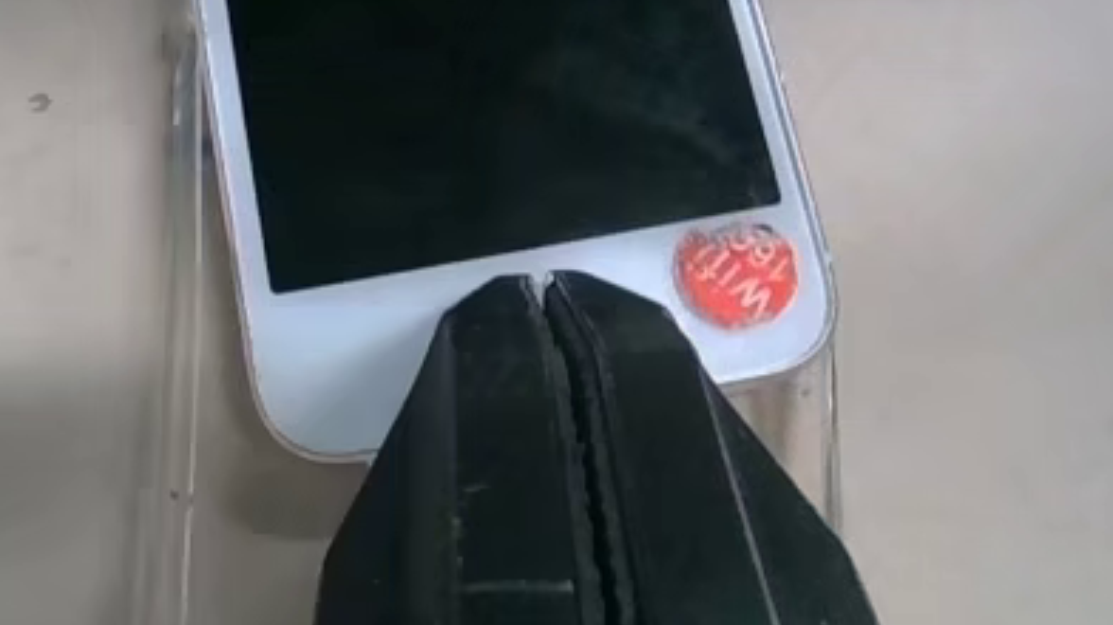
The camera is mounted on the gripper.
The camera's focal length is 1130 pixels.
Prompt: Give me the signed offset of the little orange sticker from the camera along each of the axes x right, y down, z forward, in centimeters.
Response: (2.8, 0.1, 10.4)

